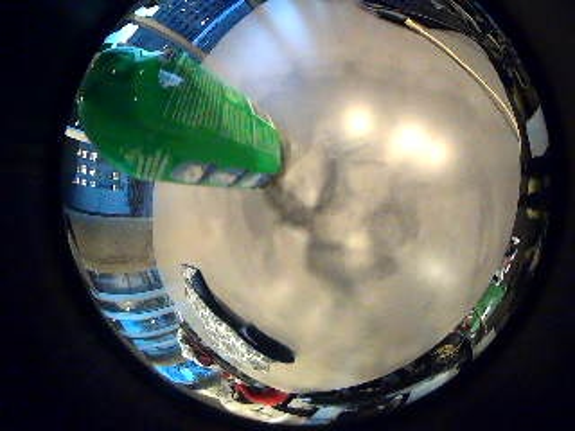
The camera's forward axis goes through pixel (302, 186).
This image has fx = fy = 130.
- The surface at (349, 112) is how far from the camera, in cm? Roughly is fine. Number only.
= 13
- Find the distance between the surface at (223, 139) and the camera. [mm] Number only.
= 72
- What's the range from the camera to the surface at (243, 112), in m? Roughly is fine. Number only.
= 0.09
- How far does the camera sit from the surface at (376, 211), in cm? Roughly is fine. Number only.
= 11
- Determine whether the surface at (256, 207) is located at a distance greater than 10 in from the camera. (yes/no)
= No.
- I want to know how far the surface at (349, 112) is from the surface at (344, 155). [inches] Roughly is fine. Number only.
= 2
